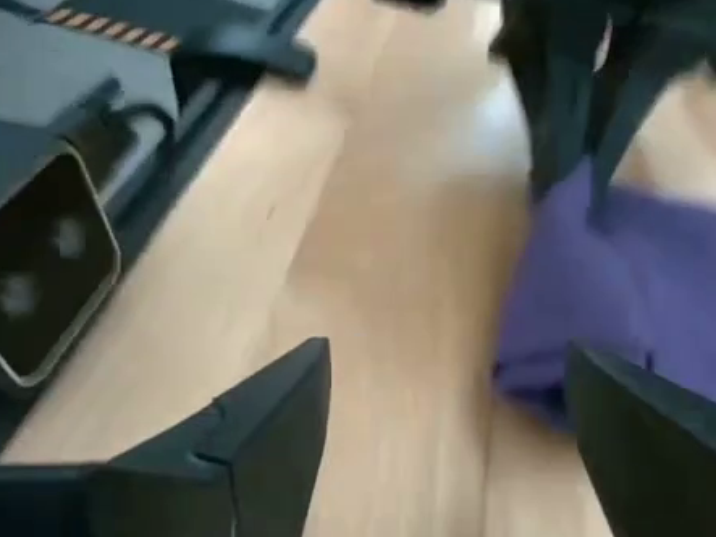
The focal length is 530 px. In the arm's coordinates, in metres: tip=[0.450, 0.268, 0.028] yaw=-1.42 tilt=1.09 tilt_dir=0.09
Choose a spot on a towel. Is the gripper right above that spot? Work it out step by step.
Towel: at (703, 324)
Going straight down, the gripper lands at: (422, 434)
Offset right in the picture: about 0.101 m
Offset up in the picture: about 0.048 m
Picture right, in the arm's axes = (cos(yaw), sin(yaw)) = (cos(-1.42), sin(-1.42)) = (0.150, -0.989)
Picture up, in the arm's axes = (-sin(yaw), cos(yaw)) = (0.989, 0.150)
Move = offset right * picture right + offset up * picture up = 0.101 * (0.150, -0.989) + 0.048 * (0.989, 0.150) = (0.063, -0.093) m
Goal = tip + move = (0.450, 0.268) + (0.063, -0.093) = (0.513, 0.175) m
Length of the move = sqrt(0.063^2 + (-0.093)^2) = 0.112 m
Lined up (within 0.02 m)? 0.112 >= 0.02, so no
